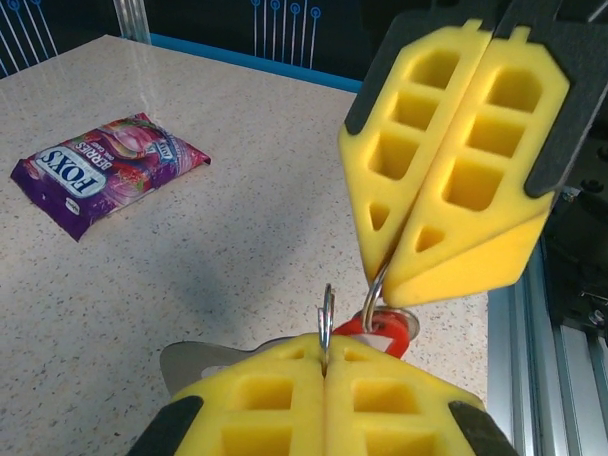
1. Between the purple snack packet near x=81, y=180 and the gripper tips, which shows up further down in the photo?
the gripper tips
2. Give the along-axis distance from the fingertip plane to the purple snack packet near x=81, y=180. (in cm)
about 28.8 cm
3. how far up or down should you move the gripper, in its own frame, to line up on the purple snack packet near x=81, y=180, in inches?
down: 2.8 in
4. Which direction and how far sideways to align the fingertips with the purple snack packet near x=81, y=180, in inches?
left: 9.7 in
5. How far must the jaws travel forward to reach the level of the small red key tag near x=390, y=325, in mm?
about 10 mm
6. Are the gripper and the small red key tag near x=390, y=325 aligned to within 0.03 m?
yes
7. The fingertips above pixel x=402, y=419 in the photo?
yes
